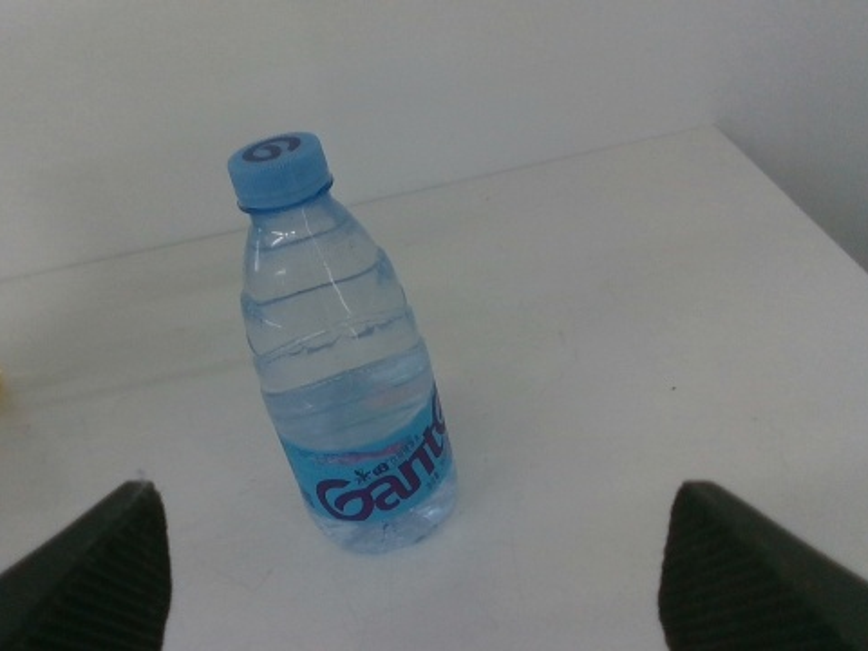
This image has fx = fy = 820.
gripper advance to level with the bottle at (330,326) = 160 millimeters.
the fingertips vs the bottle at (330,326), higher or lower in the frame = Lower.
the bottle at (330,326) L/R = Left.
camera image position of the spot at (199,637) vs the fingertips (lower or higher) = Lower.
